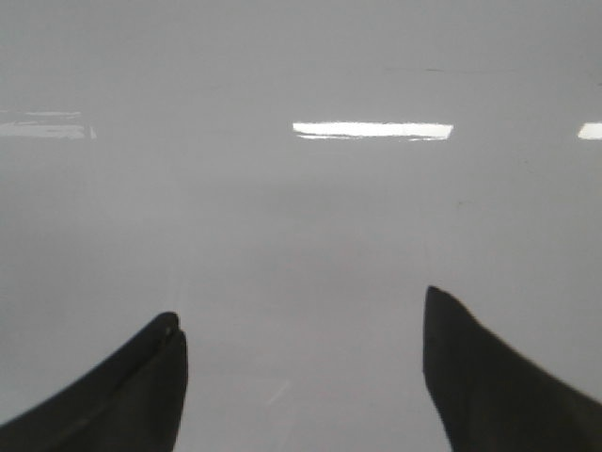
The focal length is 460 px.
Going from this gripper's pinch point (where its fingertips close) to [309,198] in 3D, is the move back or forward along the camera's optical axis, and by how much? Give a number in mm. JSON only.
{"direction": "forward", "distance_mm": 250}

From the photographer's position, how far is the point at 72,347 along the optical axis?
1.322ft

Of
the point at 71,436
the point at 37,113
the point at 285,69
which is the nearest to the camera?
the point at 71,436

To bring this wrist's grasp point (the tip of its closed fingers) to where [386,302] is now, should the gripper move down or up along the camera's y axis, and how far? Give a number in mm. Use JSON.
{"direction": "down", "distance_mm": 38}

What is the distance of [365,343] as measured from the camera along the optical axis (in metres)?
0.38

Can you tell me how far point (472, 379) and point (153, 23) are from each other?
1.177 feet

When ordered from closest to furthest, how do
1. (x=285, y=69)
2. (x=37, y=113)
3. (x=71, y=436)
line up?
(x=71, y=436), (x=285, y=69), (x=37, y=113)

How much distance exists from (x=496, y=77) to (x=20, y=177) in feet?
1.26

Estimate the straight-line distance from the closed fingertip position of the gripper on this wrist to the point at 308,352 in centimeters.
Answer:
27.8

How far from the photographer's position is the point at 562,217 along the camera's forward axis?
0.35 meters

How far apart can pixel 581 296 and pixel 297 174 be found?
0.24 m

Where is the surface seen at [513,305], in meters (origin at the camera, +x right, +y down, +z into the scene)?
(0.166, 0.070, 0.361)

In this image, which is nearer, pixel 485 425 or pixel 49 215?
pixel 485 425

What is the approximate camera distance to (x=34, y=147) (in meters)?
0.38

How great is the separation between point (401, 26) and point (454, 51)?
0.142 feet

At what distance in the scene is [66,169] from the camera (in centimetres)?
38.4

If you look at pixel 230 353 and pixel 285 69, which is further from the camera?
pixel 230 353

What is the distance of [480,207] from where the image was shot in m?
0.35

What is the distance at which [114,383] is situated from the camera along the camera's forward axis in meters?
0.08

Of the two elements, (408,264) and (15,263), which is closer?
(408,264)

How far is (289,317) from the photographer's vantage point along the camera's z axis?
38.1cm

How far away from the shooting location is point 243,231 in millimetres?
376

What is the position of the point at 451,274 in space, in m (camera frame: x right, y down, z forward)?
(0.120, 0.046, 0.363)

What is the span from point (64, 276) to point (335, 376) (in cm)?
24.3

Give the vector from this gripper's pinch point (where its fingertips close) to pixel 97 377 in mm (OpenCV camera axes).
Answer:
(-39, -3, -33)

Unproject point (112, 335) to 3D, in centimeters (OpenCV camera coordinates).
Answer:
(-15.8, 10.3, 39.8)

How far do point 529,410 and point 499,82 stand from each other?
1.053 feet
